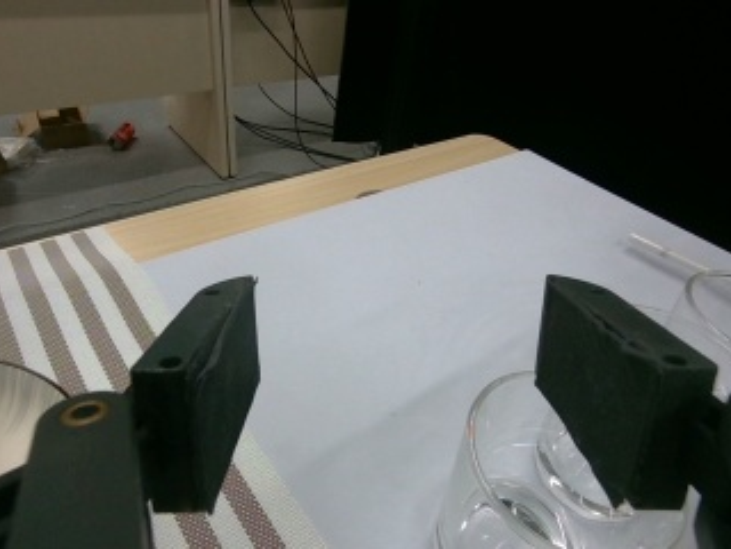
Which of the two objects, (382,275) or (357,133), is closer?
(382,275)

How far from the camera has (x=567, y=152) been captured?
1283mm

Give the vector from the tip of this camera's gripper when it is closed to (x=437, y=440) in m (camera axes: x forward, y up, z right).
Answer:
(0.152, -0.081, 0.031)

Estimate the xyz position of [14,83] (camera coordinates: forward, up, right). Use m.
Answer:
(1.278, 0.500, -0.919)

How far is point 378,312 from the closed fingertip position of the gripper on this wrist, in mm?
228

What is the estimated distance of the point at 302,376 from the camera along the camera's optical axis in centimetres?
29.1

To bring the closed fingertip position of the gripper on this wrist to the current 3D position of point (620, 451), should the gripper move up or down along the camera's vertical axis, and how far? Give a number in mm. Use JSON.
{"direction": "down", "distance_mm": 19}

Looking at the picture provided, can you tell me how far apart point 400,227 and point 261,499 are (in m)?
0.258

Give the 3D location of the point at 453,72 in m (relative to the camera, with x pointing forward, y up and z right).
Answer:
(1.478, 0.603, 0.263)

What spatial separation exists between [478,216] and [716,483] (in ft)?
1.340

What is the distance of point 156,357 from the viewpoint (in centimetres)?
7.0

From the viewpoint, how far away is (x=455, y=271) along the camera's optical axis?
0.388 metres

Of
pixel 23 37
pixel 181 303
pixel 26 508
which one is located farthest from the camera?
pixel 23 37

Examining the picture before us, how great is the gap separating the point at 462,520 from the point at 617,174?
3.990ft

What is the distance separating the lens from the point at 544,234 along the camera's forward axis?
445 millimetres

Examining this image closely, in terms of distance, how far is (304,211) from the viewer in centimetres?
46.9

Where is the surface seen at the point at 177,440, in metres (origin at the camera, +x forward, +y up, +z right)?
(0.069, -0.023, -0.026)

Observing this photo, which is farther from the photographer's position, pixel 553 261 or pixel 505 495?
pixel 553 261

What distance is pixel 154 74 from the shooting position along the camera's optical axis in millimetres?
1487

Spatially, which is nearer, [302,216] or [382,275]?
[382,275]

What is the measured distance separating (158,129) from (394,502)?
2208mm

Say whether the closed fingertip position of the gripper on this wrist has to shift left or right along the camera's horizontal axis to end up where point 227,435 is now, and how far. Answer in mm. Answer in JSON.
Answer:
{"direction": "left", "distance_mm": 31}

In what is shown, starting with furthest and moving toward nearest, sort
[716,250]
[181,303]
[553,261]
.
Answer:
[716,250]
[553,261]
[181,303]

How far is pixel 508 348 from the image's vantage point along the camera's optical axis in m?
0.327

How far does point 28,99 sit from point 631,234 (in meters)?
1.506

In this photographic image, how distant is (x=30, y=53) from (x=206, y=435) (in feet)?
5.166

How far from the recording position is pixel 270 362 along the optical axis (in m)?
0.295
